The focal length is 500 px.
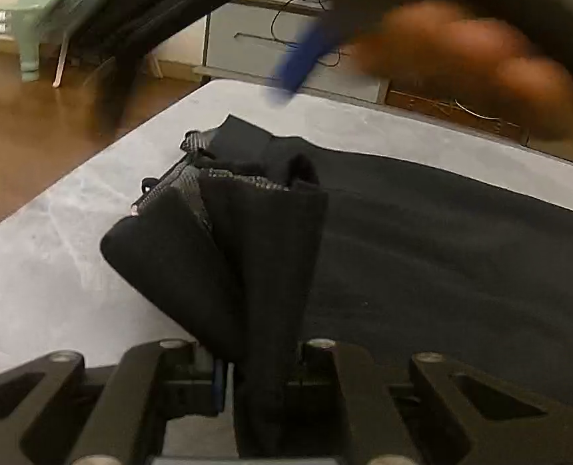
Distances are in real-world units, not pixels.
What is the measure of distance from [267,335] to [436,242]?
0.29 m

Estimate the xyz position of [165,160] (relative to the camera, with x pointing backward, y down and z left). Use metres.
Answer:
(-0.430, -0.064, 0.106)

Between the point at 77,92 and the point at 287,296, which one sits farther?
the point at 77,92

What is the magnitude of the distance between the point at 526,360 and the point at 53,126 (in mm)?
1626

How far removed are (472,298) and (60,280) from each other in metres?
0.26

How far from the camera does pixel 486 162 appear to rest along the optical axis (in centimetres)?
52.8

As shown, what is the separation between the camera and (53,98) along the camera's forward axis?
1.75m

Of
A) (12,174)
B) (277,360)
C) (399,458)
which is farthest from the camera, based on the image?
(12,174)

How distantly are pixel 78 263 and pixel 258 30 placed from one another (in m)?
1.44

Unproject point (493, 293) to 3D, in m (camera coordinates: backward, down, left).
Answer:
(-0.316, 0.042, -0.140)

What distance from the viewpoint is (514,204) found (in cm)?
42.4

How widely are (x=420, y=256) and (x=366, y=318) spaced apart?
8.7 centimetres

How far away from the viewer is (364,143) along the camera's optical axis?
52.2 centimetres

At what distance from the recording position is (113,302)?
0.27 metres

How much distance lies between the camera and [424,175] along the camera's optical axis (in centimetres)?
44.9

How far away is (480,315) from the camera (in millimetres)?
295

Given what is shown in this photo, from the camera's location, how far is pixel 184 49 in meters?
1.99

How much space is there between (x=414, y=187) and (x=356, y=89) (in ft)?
3.90

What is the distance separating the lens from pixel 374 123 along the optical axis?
578mm

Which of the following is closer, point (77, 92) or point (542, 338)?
point (542, 338)

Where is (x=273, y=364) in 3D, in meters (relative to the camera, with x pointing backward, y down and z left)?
(-0.094, 0.025, 0.002)

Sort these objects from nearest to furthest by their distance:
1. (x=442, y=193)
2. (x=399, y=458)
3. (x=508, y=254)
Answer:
(x=399, y=458)
(x=508, y=254)
(x=442, y=193)
